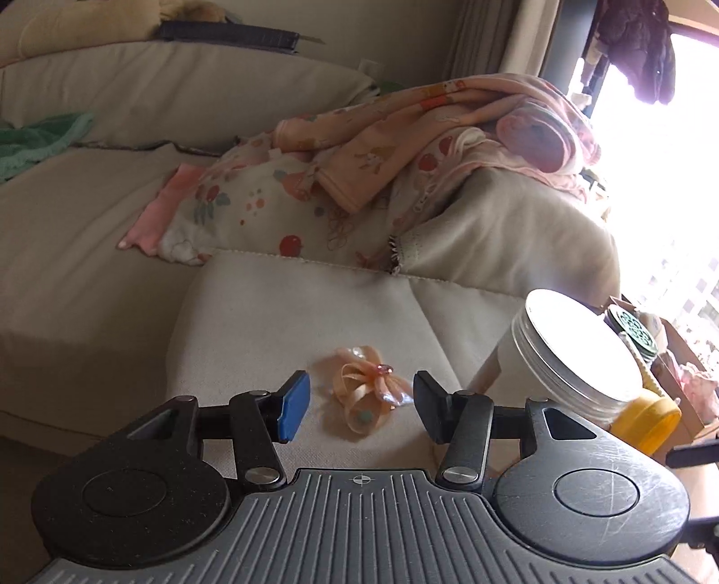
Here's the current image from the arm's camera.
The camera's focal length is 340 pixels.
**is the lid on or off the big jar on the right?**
on

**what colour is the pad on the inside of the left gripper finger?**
blue

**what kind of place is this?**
It's a home living area with a sofa next to a bright window.

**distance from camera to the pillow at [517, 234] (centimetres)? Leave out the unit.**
31.4

